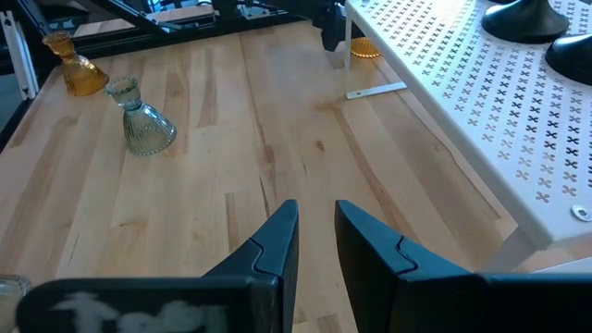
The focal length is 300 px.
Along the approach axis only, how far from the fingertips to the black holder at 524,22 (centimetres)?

Approximately 19.9 cm.

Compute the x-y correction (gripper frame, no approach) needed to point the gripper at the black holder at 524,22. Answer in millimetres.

Right by 195 mm, up by 82 mm.

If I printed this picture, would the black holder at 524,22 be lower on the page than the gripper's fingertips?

No.

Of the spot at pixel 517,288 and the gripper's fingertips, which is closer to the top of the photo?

The gripper's fingertips.

